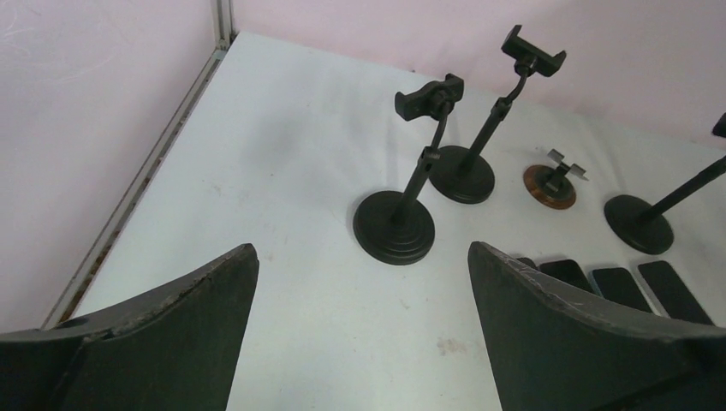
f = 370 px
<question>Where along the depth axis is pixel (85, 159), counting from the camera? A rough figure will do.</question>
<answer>40 cm</answer>
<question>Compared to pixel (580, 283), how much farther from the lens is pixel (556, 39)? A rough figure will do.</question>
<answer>18 cm</answer>
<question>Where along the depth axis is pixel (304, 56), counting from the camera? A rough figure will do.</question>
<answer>70 cm</answer>
